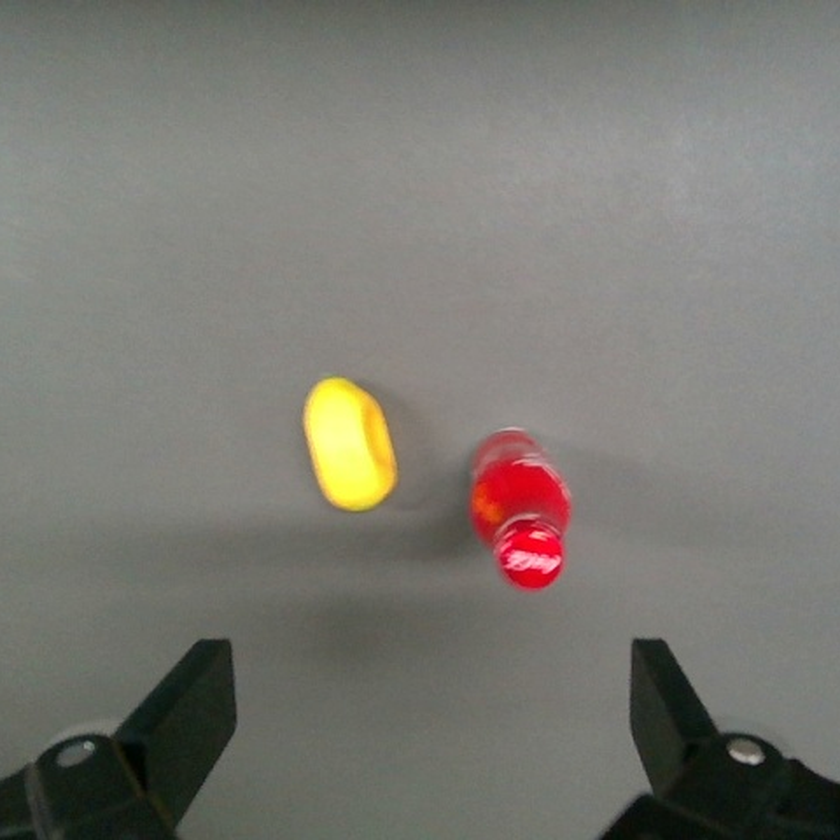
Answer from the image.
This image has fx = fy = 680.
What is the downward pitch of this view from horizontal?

82 deg

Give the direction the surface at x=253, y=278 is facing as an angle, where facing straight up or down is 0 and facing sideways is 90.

0 deg

